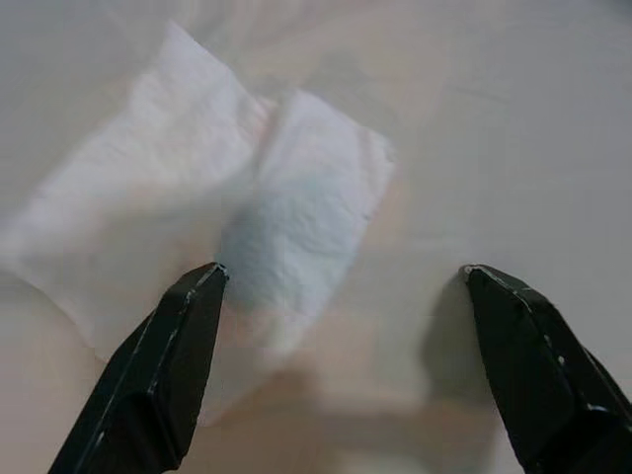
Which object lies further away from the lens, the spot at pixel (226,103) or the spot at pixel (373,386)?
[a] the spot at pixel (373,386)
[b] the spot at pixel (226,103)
[b] the spot at pixel (226,103)
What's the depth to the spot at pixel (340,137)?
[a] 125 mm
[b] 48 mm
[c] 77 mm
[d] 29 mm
[a] 125 mm
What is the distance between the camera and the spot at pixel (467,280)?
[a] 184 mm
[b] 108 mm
[b] 108 mm
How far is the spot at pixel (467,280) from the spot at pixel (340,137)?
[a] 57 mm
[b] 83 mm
[a] 57 mm
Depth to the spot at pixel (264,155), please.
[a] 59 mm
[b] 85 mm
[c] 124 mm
[c] 124 mm
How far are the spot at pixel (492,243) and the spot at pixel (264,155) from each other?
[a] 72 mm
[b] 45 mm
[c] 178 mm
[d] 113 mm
[a] 72 mm
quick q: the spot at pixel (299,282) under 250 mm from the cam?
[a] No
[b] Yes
[b] Yes
